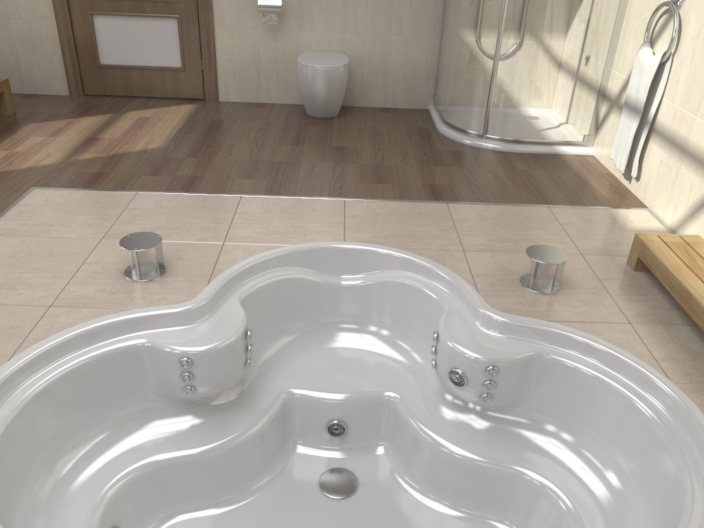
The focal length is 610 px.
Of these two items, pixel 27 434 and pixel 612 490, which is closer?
pixel 27 434

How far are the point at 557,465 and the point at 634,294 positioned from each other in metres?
0.72

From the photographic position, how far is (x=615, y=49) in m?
3.43

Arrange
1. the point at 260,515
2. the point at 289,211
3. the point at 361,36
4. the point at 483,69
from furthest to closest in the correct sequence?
the point at 361,36, the point at 483,69, the point at 289,211, the point at 260,515

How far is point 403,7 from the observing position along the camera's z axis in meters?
4.13

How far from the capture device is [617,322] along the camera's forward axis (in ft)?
6.99

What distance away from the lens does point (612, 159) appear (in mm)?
3310

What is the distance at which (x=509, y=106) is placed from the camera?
3.60m

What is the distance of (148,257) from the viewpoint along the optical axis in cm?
223

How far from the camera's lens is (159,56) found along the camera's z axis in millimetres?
4296

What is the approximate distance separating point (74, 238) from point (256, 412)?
1056 millimetres

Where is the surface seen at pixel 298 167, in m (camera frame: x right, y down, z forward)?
(-0.29, -0.53, 3.32)

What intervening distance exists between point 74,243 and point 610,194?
2573 millimetres

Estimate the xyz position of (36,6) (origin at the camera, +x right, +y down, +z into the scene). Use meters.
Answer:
(-2.12, -1.73, 4.10)

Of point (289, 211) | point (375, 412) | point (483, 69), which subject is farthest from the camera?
point (483, 69)

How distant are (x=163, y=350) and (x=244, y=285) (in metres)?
0.45

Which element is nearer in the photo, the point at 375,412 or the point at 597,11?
the point at 375,412

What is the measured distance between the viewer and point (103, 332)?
198 cm

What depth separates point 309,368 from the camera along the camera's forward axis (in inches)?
96.6

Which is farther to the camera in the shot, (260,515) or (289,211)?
(289,211)

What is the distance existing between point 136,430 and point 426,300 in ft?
3.78

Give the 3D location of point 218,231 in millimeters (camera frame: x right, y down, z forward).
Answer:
(-573, -140, 2614)

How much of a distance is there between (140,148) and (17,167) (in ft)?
2.10
